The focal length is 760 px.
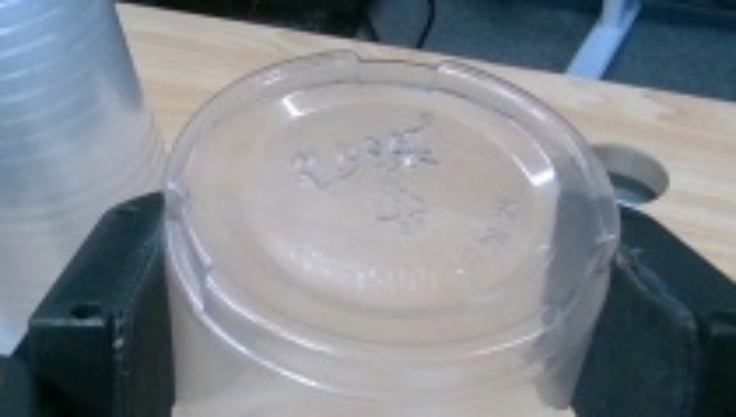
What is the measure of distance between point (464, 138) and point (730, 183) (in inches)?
12.80

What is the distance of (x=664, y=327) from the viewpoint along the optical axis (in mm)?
77

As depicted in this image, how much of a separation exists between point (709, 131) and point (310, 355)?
0.385 m

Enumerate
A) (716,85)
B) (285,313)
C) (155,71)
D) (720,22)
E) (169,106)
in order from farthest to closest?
(720,22) → (716,85) → (155,71) → (169,106) → (285,313)

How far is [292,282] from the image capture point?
0.250 feet

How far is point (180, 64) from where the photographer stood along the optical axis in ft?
1.621

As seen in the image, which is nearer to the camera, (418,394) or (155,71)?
(418,394)

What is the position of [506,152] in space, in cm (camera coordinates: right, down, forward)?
(1.6, -0.7, 9.1)

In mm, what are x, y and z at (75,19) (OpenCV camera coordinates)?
(-63, -41, 160)

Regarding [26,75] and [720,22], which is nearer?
[26,75]

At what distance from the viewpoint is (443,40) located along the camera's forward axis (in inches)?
69.00

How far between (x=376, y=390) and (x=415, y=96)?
0.039m

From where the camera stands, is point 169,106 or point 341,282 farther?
point 169,106

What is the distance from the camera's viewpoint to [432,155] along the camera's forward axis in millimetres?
91

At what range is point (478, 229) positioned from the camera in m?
0.084

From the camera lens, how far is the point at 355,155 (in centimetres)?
9.0

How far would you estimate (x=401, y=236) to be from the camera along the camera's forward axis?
8.3 cm

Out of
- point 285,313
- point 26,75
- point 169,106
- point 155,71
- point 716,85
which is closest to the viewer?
point 285,313

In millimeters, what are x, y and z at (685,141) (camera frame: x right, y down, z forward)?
(159, -34, 402)

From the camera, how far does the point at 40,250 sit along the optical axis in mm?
178

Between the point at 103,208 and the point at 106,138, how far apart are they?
0.017m
